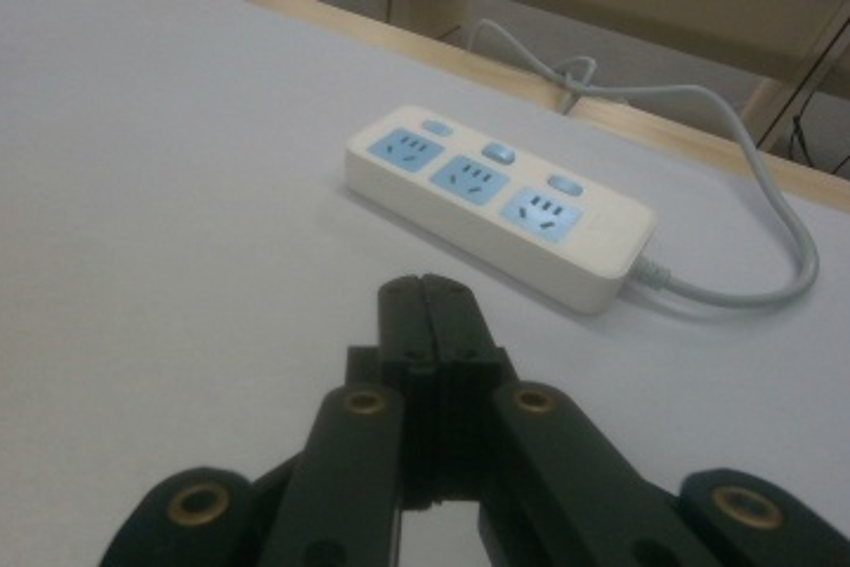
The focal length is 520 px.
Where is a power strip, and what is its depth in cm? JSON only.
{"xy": [546, 225], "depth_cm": 25.6}
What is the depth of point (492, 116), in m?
0.386
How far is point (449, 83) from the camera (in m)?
0.418
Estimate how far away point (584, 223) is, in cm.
25.9
